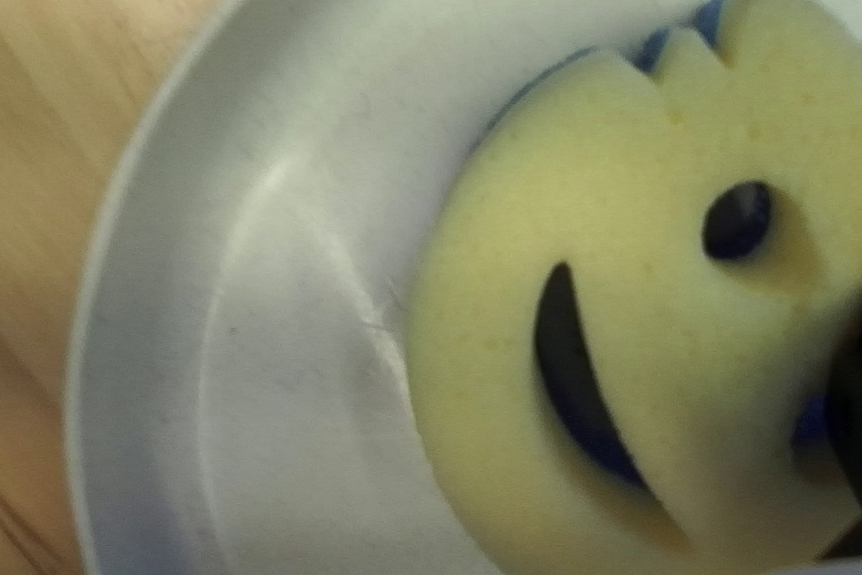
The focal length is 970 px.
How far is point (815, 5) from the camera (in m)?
0.146
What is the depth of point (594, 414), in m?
0.165
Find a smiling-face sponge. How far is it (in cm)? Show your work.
Pixel: (810, 112)
Edges: (506, 572), (859, 42)
Size in pixels = sqrt((859 - 506)^2 + (572 - 42)^2) = 637 px
Real size ≈ 10.2 cm
Depth = focal length * real size / size in pixels = 970 * 10.2 / 637 = 15.5 cm
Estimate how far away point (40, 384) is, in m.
0.192
